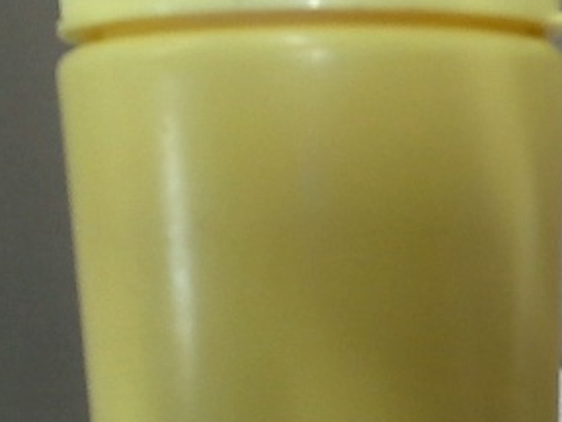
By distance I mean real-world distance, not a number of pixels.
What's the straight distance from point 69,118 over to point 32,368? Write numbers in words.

twenty-nine centimetres

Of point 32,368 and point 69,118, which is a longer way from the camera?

point 32,368

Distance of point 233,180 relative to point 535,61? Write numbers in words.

three centimetres

